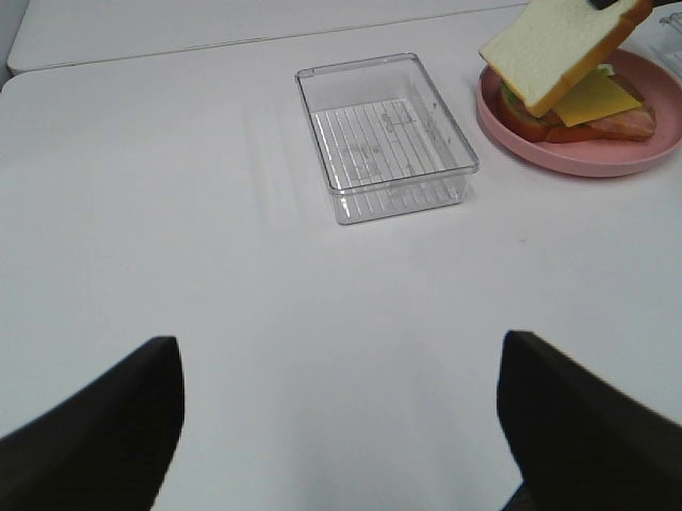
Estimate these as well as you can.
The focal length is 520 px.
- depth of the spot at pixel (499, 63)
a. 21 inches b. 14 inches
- a
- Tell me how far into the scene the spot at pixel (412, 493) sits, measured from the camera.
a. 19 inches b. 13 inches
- b
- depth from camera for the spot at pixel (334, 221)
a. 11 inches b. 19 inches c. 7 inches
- b
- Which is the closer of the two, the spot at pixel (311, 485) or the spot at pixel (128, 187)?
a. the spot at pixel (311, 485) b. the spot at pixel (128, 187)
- a
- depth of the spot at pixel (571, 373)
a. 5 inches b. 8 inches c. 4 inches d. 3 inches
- c
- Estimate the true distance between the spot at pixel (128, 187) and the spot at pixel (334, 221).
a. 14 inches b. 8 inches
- b
